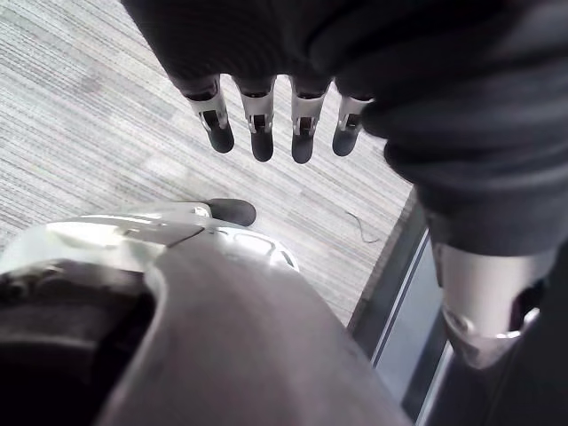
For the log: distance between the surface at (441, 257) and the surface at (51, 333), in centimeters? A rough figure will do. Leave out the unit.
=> 11
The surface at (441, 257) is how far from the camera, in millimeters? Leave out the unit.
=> 80
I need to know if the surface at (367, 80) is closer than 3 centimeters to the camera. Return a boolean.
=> False
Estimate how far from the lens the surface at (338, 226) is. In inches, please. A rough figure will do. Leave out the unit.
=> 26
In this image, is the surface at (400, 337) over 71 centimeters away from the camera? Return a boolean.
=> False
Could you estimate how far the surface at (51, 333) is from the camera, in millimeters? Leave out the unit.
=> 71
